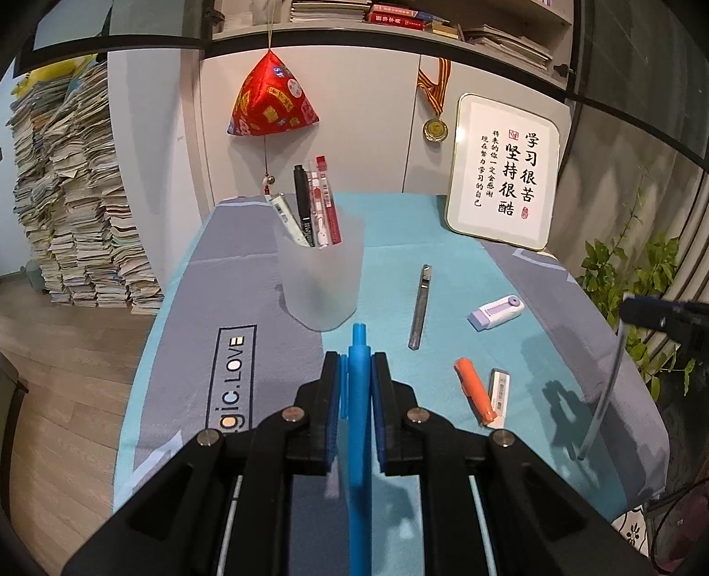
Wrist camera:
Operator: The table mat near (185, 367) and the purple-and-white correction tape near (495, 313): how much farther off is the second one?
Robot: The purple-and-white correction tape near (495, 313) sits 5.8 cm further back.
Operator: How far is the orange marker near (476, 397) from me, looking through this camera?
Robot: About 19.9 cm.
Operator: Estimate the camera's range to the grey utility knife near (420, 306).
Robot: Somewhere near 28.7 cm.
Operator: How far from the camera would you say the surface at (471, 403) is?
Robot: 20.6 cm or so.
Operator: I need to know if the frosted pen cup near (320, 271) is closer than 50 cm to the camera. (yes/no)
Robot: Yes.
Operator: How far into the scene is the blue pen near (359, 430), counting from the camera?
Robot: The depth is 10.5 cm.
